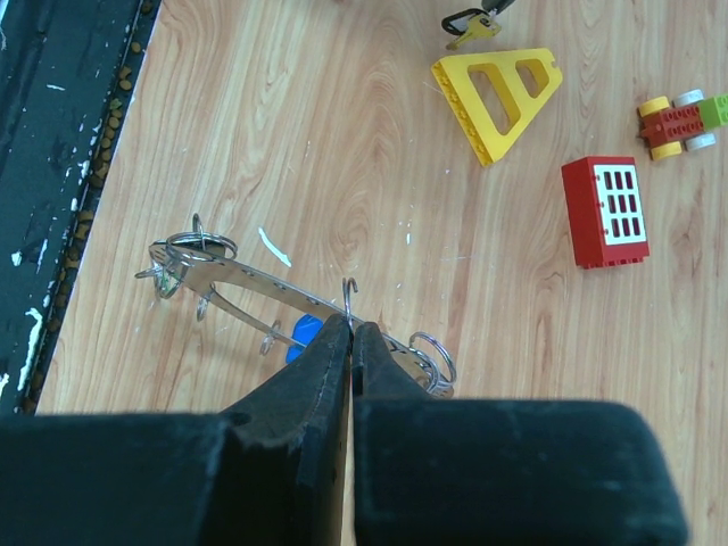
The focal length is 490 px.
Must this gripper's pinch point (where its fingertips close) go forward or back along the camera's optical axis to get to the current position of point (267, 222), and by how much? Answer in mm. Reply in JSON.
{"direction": "forward", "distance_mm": 190}

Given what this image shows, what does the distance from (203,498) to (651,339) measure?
548 mm

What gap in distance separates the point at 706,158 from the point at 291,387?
0.64 metres

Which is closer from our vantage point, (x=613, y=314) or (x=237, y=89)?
(x=237, y=89)

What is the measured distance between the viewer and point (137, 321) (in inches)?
11.79

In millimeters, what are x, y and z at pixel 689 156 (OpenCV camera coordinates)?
(373, -133, 546)

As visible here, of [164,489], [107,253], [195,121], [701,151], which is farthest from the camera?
[701,151]

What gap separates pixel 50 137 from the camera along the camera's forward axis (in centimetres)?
29.0

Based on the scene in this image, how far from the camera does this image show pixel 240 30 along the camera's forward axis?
0.34m

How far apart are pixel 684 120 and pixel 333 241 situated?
0.41 m

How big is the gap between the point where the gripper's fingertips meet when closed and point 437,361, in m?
0.25

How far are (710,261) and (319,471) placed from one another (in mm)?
620

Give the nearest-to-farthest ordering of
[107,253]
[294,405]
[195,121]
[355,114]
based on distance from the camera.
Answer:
[294,405] < [107,253] < [195,121] < [355,114]

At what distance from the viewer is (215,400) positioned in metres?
0.31

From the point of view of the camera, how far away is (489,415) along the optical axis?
34 mm

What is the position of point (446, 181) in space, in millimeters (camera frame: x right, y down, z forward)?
(69, -76, 404)

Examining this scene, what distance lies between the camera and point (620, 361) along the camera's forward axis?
0.47 m

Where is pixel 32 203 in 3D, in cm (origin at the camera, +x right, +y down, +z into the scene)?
(-19.2, -4.1, 28.3)

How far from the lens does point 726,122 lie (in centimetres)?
50.0

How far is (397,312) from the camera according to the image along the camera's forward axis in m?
0.37

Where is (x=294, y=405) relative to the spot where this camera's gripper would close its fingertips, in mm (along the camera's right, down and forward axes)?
(-9, 5, -67)

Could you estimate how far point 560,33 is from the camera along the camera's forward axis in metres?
0.48

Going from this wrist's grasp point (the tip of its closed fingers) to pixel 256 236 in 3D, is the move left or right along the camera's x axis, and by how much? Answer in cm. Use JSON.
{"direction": "left", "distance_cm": 7.0}

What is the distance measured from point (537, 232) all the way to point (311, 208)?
8.43 inches

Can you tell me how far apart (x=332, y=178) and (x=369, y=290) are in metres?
0.09

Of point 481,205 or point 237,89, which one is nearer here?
point 237,89

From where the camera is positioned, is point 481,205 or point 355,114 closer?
point 355,114
